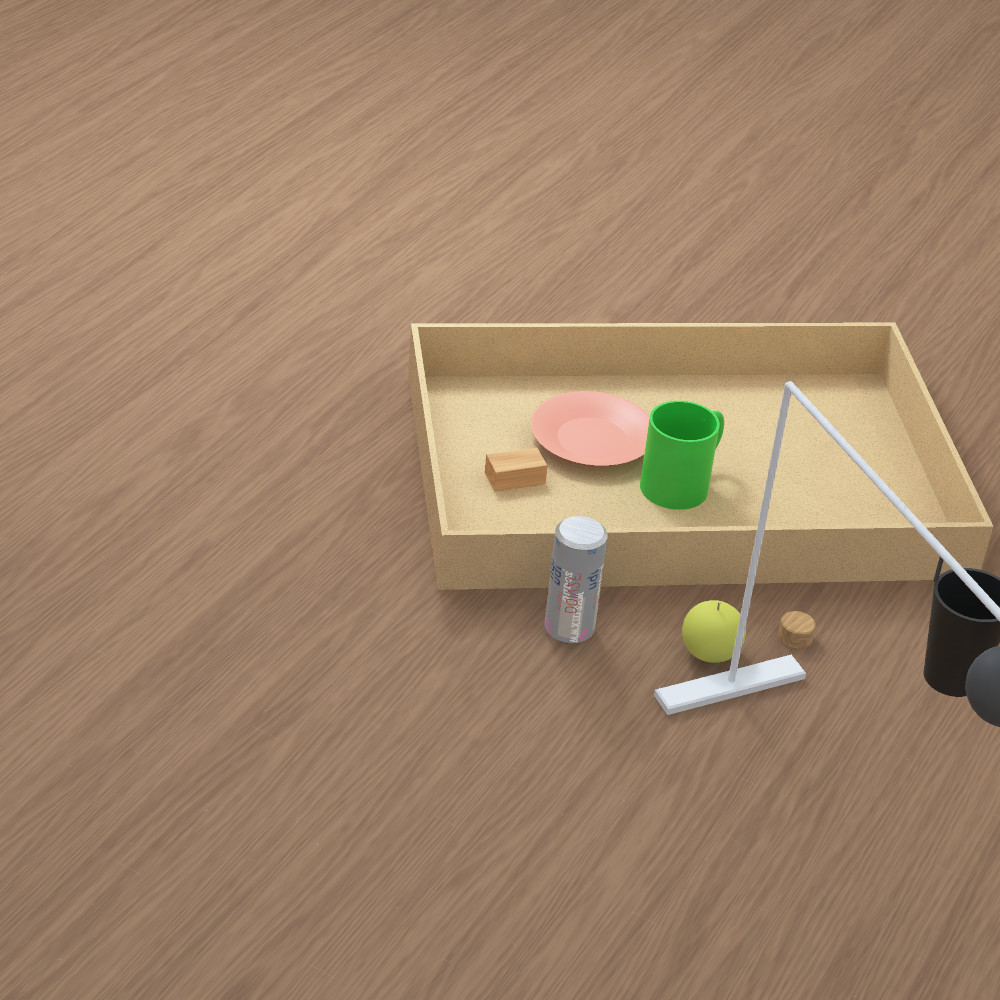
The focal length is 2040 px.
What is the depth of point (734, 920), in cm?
183.8
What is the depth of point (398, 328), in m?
2.56
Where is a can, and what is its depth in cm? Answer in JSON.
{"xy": [575, 579], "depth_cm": 205.7}
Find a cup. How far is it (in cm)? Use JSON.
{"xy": [959, 629], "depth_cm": 166.2}
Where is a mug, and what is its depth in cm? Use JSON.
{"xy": [680, 454], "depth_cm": 225.6}
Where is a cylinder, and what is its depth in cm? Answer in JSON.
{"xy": [796, 629], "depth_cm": 212.5}
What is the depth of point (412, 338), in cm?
241.8
